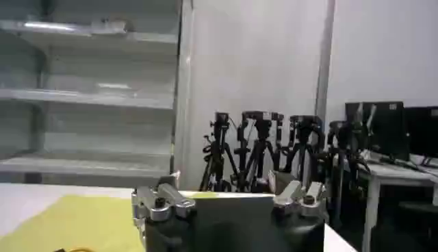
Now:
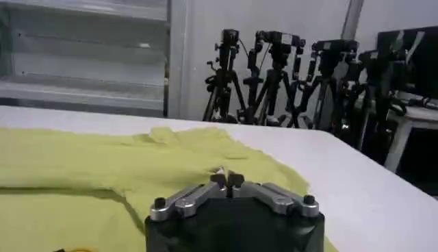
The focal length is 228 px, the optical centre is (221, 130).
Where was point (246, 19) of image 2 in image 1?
[235, 97]
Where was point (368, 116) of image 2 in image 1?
[342, 174]
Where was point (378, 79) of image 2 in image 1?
[346, 143]
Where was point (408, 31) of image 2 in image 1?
[365, 103]
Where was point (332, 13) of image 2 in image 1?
[305, 90]
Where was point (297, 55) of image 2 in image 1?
[278, 126]
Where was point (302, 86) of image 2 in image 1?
[285, 151]
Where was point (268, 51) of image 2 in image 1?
[253, 125]
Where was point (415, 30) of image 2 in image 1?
[370, 103]
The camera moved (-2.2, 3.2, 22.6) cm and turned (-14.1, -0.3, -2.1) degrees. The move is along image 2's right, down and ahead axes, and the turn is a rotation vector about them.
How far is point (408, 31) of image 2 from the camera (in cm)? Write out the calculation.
Same point in image 1: (365, 103)
Lens distortion: small
With the camera's turn undone = (365, 103) rotated by (14.1, 0.3, 2.1) degrees = (377, 49)
Shift in x = 377 − 408 = -31 px
Pixels from centre = 377 − 221 = 156 px
Depth = (focal length × move right − pixels from centre × move ahead) ÷ shift = (228 × (-2.2) − 156 × 22.6) ÷ (-31) = (-501.6 − 3525.6) ÷ (-31) = -4027.2 ÷ (-31) = 129.9 cm
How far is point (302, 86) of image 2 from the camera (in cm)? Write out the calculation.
Same point in image 1: (285, 151)
Lens distortion: small
With the camera's turn undone = (285, 151) rotated by (14.1, 0.3, 2.1) degrees = (287, 97)
Shift in x = 287 − 302 = -15 px
Pixels from centre = 287 − 221 = 66 px
Depth = (focal length × move right − pixels from centre × move ahead) ÷ shift = (228 × (-2.2) − 66 × 22.6) ÷ (-15) = (-501.6 − 1491.6) ÷ (-15) = -1993.2 ÷ (-15) = 132.9 cm
